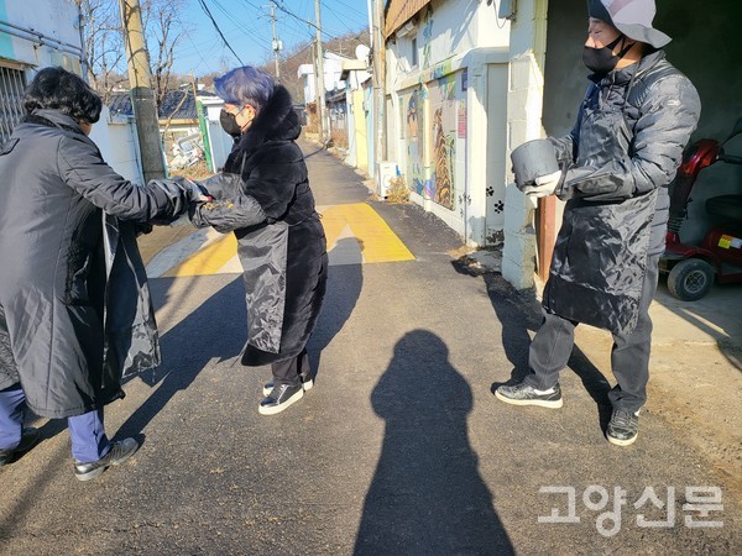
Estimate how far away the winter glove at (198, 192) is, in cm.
222.0
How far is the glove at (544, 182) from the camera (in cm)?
195.0
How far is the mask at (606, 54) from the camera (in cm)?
188.0
